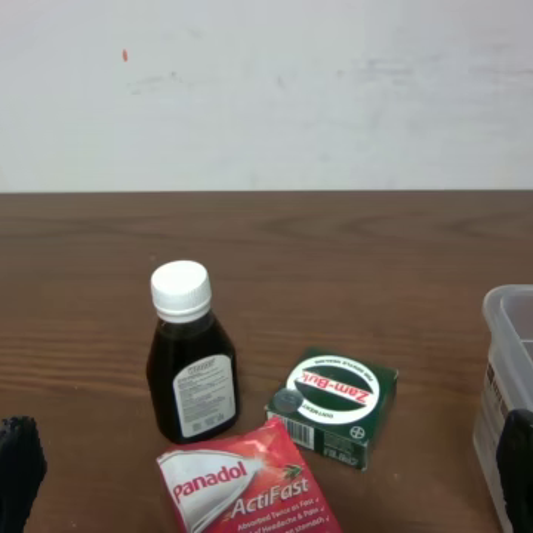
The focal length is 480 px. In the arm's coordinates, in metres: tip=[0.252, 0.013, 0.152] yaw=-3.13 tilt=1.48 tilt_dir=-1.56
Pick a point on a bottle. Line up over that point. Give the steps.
Bottle: at (190, 364)
Going straight down, the gripper lands: below the picture
Offset right in the picture ~ -0.039 m
Offset up in the picture ~ 0.129 m
Picture right, in the arm's axes = (cos(yaw), sin(yaw)) = (cos(-3.13), sin(-3.13)) = (-1.000, -0.012)
Picture up, in the arm's axes = (-sin(yaw), cos(yaw)) = (0.012, -1.000)
Move = offset right * picture right + offset up * picture up = -0.039 * (-1.000, -0.012) + 0.129 * (0.012, -1.000) = (0.041, -0.129) m
Goal = tip + move = (0.252, 0.013) + (0.041, -0.129) = (0.293, -0.116) m
Length of the move = sqrt(0.041**2 + (-0.129)**2) = 0.135 m
Lined up before moving (within 0.02 m)? 0.135 >= 0.02, so no
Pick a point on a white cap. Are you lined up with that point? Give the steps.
White cap: at (181, 279)
Going straight down, the gripper lands: below the picture
Offset right in the picture ~ -0.040 m
Offset up in the picture ~ 0.145 m
Picture right, in the arm's axes = (cos(yaw), sin(yaw)) = (cos(-3.13), sin(-3.13)) = (-1.000, -0.012)
Picture up, in the arm's axes = (-sin(yaw), cos(yaw)) = (0.012, -1.000)
Move = offset right * picture right + offset up * picture up = -0.040 * (-1.000, -0.012) + 0.145 * (0.012, -1.000) = (0.042, -0.145) m
Goal = tip + move = (0.252, 0.013) + (0.042, -0.145) = (0.294, -0.132) m
Length of the move = sqrt(0.042**2 + (-0.145)**2) = 0.151 m
Lined up (within 0.02 m)? 0.151 >= 0.02, so no
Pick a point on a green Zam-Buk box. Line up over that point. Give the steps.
Green Zam-Buk box: at (332, 400)
Going straight down, the gripper lands: below the picture
Offset right in the picture ~ 0.042 m
Offset up in the picture ~ 0.139 m
Picture right, in the arm's axes = (cos(yaw), sin(yaw)) = (cos(-3.13), sin(-3.13)) = (-1.000, -0.012)
Picture up, in the arm's axes = (-sin(yaw), cos(yaw)) = (0.012, -1.000)
Move = offset right * picture right + offset up * picture up = 0.042 * (-1.000, -0.012) + 0.139 * (0.012, -1.000) = (-0.040, -0.140) m
Goal = tip + move = (0.252, 0.013) + (-0.040, -0.140) = (0.212, -0.127) m
Length of the move = sqrt((-0.040)**2 + (-0.140)**2) = 0.146 m
Lined up before moving (within 0.02 m)? 0.146 >= 0.02, so no
